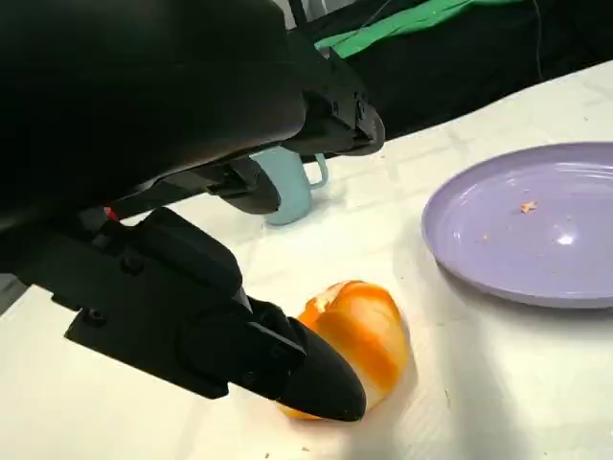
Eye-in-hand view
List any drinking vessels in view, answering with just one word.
Mug

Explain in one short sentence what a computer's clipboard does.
It temporarily holds copied or cut data so it can be pasted elsewhere.

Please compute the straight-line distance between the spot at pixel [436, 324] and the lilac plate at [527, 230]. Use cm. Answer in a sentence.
I'd say 11.3 centimetres.

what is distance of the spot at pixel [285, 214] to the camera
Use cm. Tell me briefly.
45.0 centimetres, roughly.

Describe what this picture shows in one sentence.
A black robotic gripper reaches toward a rounded orange and cream object on a white table, with a purple plate and a light blue mug nearby.

